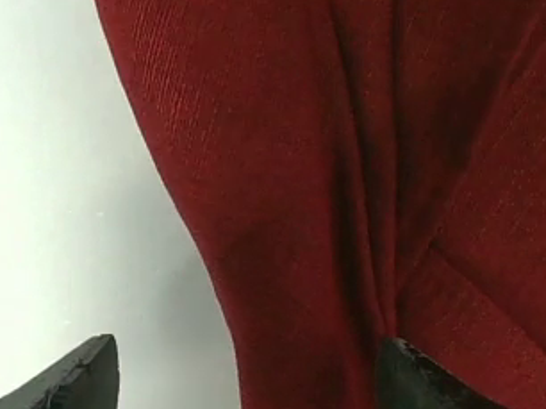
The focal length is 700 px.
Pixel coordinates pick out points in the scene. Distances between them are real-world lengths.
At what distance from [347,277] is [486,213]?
41 millimetres

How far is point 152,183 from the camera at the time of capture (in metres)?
0.186

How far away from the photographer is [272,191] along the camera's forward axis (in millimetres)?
169

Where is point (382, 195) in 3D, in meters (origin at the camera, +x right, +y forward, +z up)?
(0.027, 0.178, 0.002)

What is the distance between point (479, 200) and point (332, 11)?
6.1 centimetres

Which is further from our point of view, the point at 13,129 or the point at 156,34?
the point at 13,129

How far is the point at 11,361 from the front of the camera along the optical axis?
18.9 cm

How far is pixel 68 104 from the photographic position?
18.5 cm

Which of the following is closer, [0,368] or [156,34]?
[156,34]

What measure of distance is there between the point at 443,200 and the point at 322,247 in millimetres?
35

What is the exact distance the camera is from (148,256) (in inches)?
7.39

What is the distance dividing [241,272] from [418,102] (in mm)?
61

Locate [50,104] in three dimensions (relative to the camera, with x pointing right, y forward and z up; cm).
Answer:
(-5.9, 18.5, 2.6)

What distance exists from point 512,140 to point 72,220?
0.118m

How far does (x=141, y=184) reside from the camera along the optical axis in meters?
0.187

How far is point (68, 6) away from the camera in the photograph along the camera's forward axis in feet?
0.604

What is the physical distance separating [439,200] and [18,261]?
113 mm

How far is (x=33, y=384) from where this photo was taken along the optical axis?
0.366ft

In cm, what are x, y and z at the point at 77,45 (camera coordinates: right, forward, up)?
(-5.1, 18.5, 4.1)

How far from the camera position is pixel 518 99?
0.601ft

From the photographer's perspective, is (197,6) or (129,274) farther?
(129,274)
